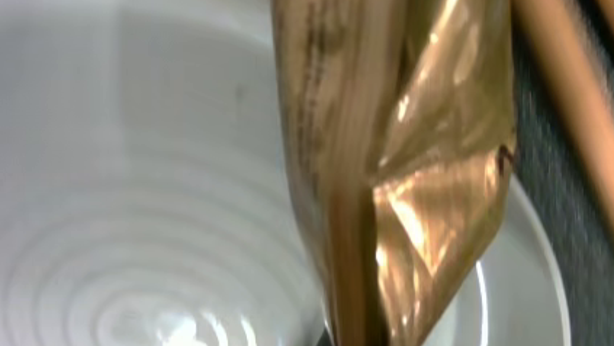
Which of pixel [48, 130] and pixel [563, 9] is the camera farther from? pixel [48, 130]
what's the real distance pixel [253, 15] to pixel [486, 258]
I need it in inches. 3.0
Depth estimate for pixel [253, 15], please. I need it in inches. 3.6
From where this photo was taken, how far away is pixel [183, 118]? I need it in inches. 4.1
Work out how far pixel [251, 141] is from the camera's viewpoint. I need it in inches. 4.1
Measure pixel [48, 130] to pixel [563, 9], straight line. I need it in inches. 4.3
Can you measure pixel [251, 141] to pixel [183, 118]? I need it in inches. 0.6
